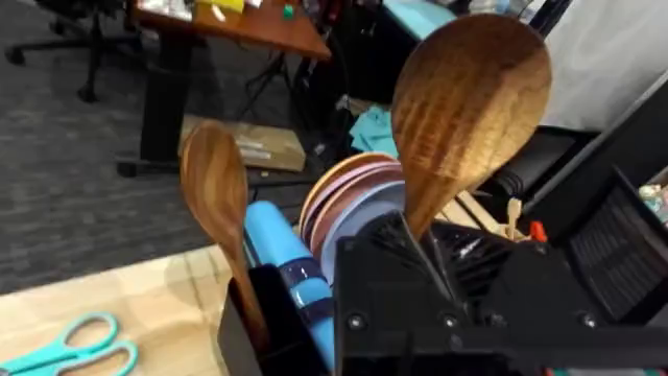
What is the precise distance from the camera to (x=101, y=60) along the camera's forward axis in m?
2.181

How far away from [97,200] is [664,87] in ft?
8.013

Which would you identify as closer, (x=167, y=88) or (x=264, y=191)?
(x=167, y=88)

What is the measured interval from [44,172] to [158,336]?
1.386m

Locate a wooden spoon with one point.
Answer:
(470,99)

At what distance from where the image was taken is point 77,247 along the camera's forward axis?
1.286m

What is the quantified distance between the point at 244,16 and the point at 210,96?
727 millimetres

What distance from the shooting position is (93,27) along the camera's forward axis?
1.984 metres

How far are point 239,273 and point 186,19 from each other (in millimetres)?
1427

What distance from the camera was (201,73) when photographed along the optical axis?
2565 millimetres

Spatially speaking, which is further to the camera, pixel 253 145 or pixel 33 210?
pixel 253 145

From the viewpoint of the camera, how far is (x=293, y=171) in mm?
2159

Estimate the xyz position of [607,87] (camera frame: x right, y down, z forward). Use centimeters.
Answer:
(123.3, -46.6, 169.1)

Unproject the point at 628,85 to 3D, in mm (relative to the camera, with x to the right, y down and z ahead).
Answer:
(1351, -484, 1723)

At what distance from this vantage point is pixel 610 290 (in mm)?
1210

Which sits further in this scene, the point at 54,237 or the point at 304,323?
the point at 54,237

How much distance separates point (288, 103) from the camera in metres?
2.696

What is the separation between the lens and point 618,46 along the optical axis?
1554mm
